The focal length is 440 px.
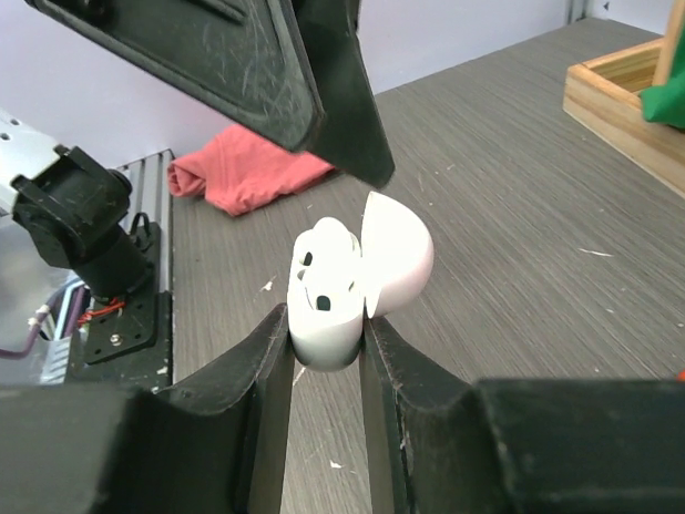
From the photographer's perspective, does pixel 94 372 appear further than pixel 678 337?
Yes

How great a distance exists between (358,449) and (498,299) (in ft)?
0.529

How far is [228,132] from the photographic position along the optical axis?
57.4 centimetres

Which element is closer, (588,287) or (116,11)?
(116,11)

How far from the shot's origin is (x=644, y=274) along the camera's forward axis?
34.0cm

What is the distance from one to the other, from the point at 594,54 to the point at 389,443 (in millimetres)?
711

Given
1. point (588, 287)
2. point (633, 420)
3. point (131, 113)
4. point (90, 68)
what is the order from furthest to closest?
point (131, 113) → point (90, 68) → point (588, 287) → point (633, 420)

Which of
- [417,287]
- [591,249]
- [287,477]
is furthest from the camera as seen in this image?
[591,249]

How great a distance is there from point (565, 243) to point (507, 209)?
0.066 metres

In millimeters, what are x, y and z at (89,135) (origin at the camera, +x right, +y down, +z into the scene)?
(-388, -186, 655)

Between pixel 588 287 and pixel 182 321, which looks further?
pixel 182 321

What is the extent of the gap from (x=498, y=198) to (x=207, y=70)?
0.377 m

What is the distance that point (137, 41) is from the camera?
11.9cm

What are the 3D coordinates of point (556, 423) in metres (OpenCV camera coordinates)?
(0.016, 0.012, 0.032)

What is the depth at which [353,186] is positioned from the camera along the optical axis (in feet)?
1.676

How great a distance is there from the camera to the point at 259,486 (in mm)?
79

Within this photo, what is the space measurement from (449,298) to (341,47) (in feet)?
0.761

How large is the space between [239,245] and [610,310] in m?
0.354

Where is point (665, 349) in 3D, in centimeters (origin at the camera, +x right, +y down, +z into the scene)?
(21.8, 6.2, 29.4)

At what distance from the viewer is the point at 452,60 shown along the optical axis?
28.71 inches

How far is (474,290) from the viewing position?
1.196ft

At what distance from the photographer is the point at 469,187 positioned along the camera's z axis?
46.3 centimetres

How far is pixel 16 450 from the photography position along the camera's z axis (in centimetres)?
3.0
